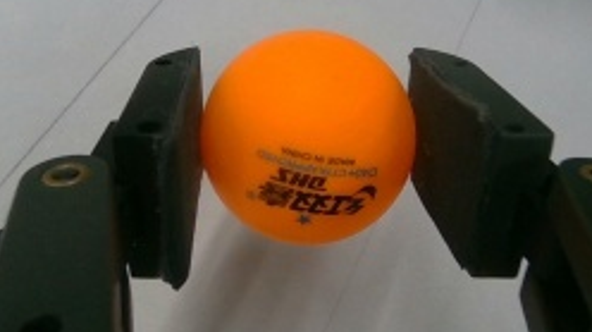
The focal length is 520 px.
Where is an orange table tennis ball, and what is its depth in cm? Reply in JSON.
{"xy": [309, 130], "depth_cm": 7.4}
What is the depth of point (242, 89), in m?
0.080
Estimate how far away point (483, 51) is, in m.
0.173
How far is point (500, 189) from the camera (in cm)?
7.9
